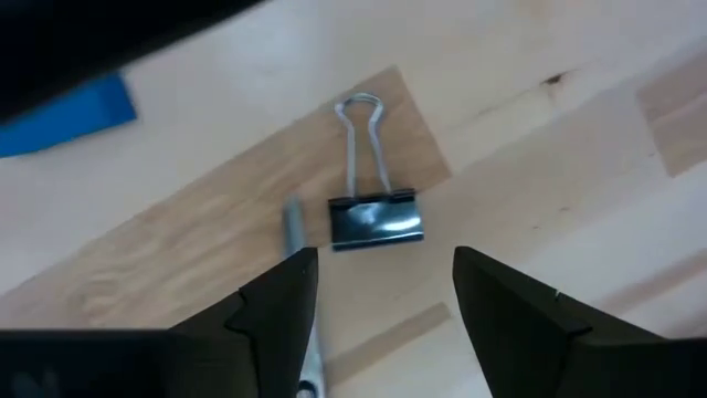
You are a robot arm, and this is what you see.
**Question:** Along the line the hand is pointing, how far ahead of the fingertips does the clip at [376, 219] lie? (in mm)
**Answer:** About 28mm, forward only.

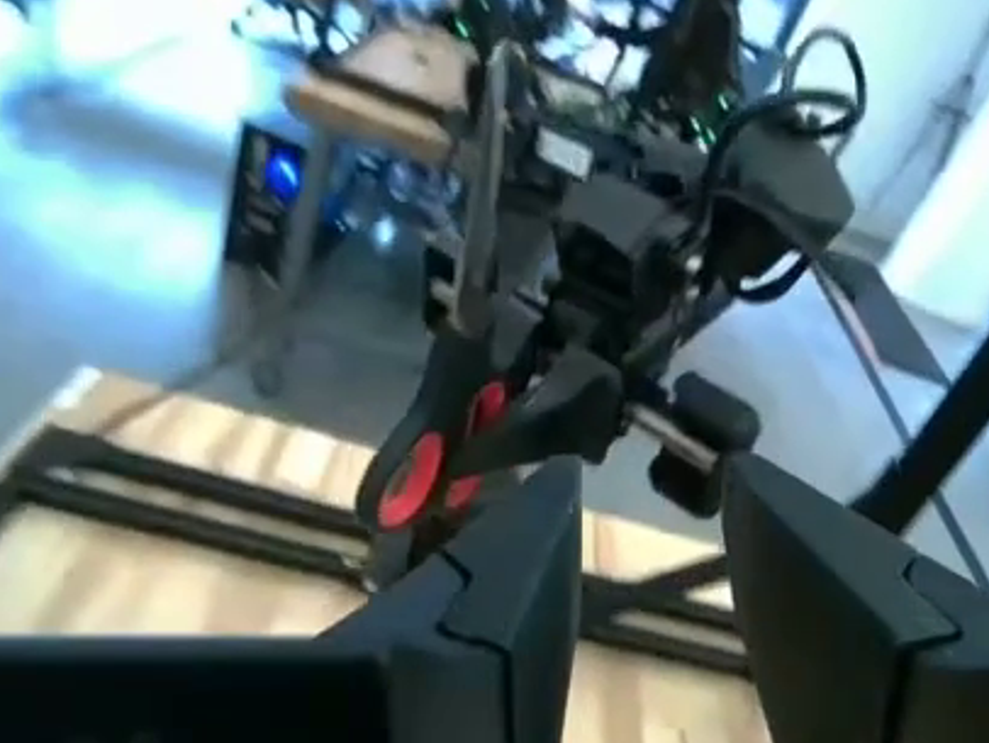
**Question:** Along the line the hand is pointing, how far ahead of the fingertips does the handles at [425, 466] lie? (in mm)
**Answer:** About 194mm, forward only.

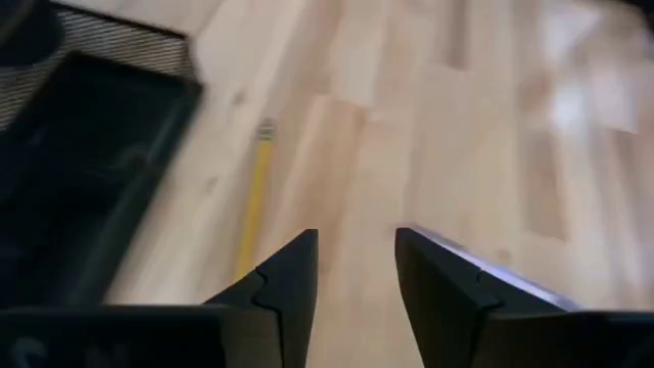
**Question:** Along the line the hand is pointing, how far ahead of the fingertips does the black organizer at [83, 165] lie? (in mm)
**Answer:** About 105mm, forward only.

